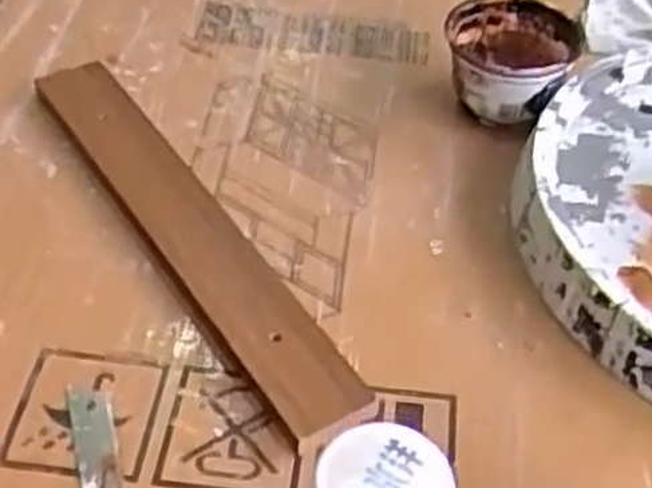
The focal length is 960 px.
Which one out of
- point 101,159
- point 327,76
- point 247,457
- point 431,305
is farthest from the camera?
point 327,76

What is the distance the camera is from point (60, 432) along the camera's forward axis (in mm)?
426

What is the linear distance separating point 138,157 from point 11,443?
0.579ft

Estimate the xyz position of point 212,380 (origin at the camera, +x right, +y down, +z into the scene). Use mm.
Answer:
(-52, 63, 444)

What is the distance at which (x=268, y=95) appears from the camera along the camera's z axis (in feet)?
1.910

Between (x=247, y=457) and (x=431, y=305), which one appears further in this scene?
(x=431, y=305)

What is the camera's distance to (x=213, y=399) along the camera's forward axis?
440mm

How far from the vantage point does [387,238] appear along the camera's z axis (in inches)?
20.08

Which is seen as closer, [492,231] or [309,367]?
[309,367]

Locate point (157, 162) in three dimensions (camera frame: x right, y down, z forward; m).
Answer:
(-0.092, -0.045, 0.530)

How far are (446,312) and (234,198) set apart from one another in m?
0.132

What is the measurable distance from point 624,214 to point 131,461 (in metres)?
0.271

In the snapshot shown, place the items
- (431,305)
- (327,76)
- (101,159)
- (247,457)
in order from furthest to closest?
(327,76)
(101,159)
(431,305)
(247,457)

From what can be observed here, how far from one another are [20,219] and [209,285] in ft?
0.377

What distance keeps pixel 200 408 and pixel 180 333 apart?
0.040 meters

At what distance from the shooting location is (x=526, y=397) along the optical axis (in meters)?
0.447

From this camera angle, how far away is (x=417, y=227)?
0.513 meters

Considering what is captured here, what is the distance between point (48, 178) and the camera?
0.538 metres

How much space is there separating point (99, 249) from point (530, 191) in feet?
0.736

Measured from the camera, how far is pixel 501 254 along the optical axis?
514 millimetres

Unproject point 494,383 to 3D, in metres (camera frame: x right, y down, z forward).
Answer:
(0.080, 0.066, 0.454)

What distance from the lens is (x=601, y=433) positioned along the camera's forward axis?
427 mm

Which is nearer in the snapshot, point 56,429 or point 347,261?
point 56,429
